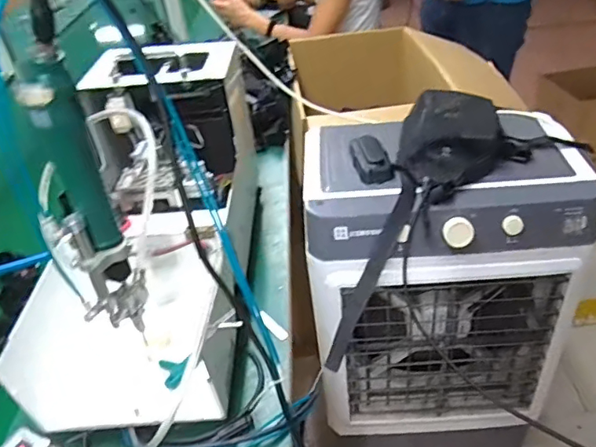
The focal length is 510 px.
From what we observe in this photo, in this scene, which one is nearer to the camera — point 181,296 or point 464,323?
point 181,296

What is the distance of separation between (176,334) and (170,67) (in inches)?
16.13

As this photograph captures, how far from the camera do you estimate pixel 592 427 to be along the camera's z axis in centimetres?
120.4

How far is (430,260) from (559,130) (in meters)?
0.333

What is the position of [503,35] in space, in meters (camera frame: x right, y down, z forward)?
(0.642, -0.584, 1.588)

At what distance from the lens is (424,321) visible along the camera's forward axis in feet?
2.712

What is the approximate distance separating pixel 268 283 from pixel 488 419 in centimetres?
50.1

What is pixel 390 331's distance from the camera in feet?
2.731

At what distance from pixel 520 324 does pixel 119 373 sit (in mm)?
637

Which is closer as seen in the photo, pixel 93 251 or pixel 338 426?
pixel 93 251

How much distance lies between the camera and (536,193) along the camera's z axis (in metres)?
0.666

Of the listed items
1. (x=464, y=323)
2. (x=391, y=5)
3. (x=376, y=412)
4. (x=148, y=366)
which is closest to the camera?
(x=148, y=366)

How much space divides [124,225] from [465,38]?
141.0 centimetres

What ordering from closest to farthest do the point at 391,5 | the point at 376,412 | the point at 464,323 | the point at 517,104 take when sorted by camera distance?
the point at 464,323, the point at 376,412, the point at 517,104, the point at 391,5

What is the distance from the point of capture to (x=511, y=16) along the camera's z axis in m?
1.547

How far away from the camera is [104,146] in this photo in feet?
2.667

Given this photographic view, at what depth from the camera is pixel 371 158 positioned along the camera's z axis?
740 millimetres

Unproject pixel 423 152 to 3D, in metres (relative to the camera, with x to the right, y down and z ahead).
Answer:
(0.172, -0.096, 0.693)

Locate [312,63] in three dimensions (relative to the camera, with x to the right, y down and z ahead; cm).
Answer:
(4.5, -46.0, 149.9)

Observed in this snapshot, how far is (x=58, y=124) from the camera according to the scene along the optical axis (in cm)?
43.2

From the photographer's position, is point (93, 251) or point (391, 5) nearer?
point (93, 251)

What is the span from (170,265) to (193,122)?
0.233m

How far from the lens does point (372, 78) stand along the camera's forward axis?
148.1 centimetres
